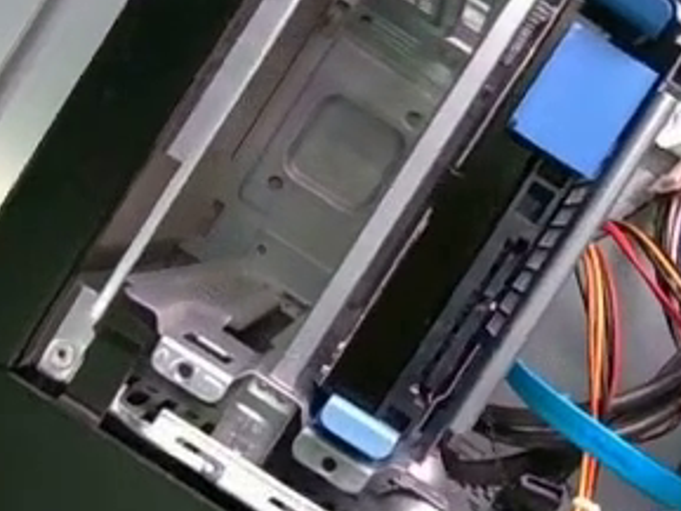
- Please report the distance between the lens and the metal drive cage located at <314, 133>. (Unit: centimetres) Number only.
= 34.9
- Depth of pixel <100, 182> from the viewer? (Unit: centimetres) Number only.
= 18.2
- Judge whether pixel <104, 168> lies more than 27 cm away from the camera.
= no
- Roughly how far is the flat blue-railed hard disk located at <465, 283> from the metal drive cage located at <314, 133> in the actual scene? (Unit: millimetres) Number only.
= 164
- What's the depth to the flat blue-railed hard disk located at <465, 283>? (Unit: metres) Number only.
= 0.198
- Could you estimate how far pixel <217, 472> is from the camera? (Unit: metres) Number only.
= 0.189
